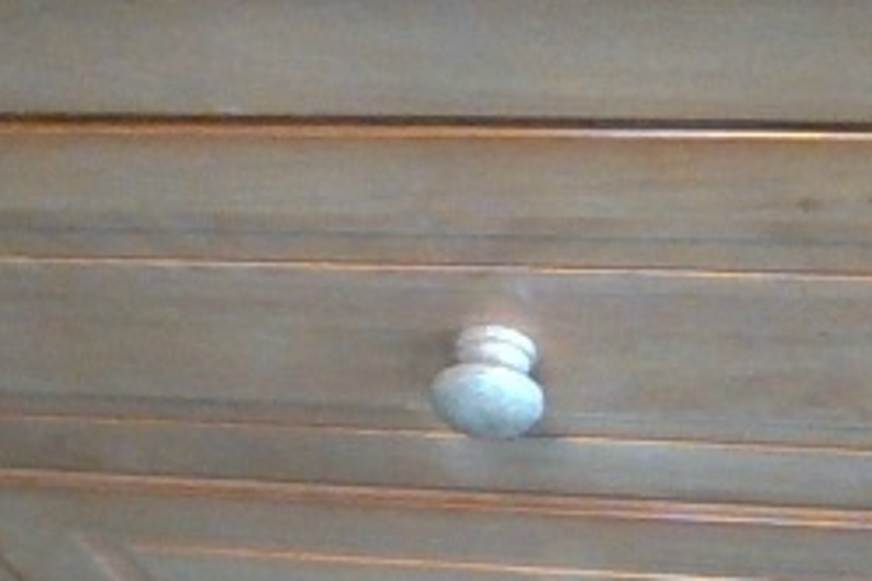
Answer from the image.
<question>Before the grasp: does the round knob at (485, 397) fit within a 5.1 cm grip aperture?</question>
<answer>yes</answer>
<question>what is distance of the round knob at (485, 397) to the camera
Use cm.</question>
<answer>approx. 30.1 cm</answer>
